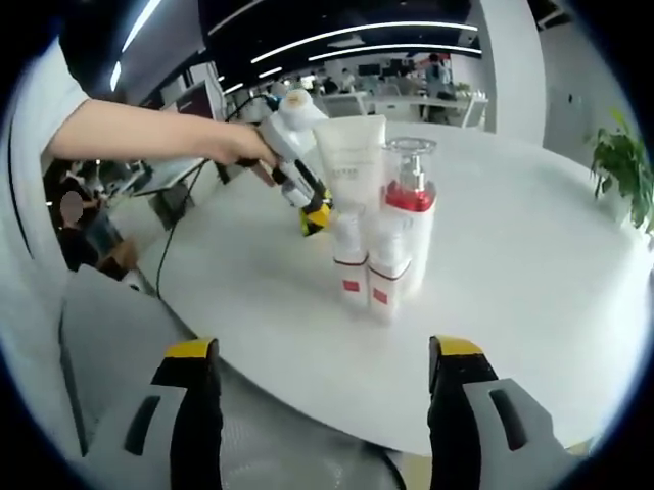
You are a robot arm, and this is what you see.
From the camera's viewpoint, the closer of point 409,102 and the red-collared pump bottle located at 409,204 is the red-collared pump bottle located at 409,204.
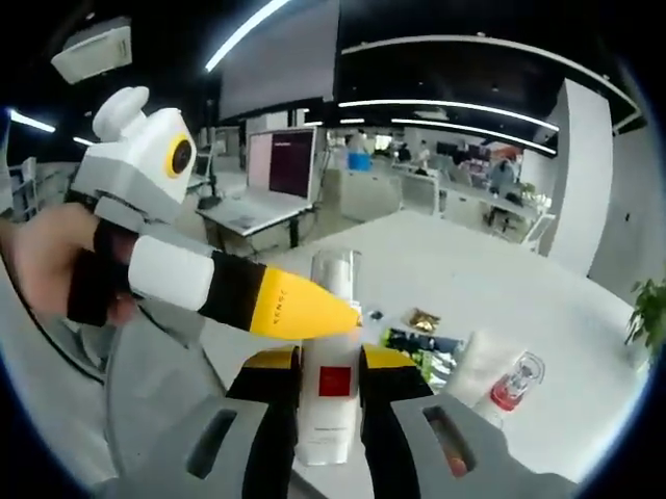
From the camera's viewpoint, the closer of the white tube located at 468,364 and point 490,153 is the white tube located at 468,364.
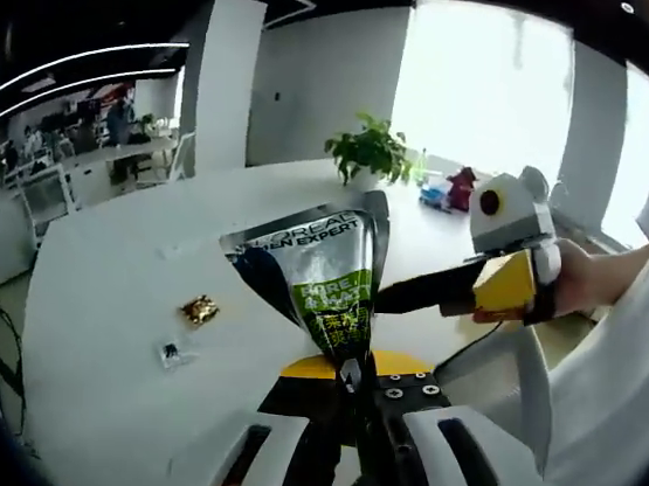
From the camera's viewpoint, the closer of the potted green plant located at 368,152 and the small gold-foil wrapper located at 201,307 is the small gold-foil wrapper.
